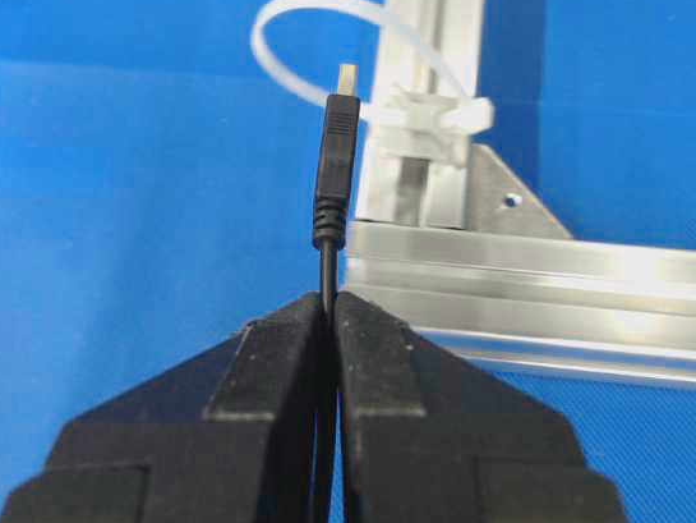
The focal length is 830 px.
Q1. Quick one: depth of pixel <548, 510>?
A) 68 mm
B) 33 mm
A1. A)

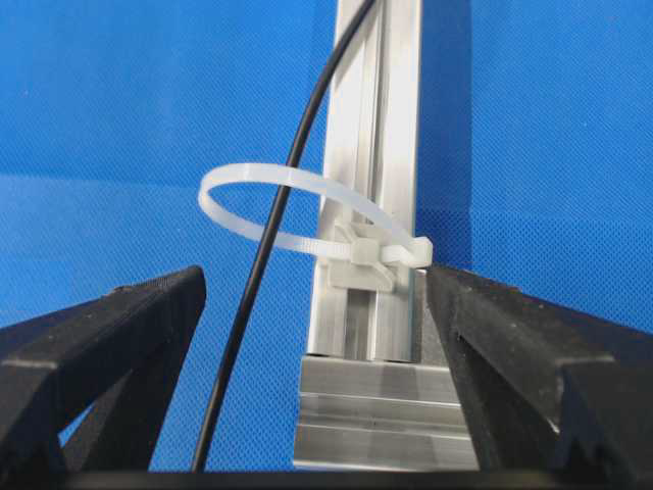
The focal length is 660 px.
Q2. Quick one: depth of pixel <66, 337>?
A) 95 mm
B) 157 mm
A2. A)

